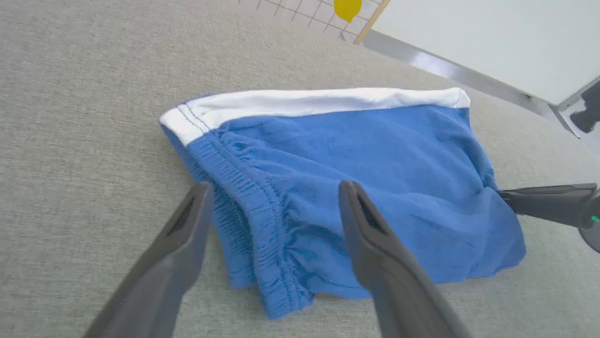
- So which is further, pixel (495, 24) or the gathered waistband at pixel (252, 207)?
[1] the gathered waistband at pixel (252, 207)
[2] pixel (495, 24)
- 2
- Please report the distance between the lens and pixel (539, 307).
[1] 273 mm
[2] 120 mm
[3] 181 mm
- 1
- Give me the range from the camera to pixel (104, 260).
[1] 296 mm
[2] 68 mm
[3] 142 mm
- 3
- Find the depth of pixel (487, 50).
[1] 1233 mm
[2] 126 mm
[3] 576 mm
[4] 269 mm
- 1
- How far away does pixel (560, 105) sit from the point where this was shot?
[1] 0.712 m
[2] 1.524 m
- 2
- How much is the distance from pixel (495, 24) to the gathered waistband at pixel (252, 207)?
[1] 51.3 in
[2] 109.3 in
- 1
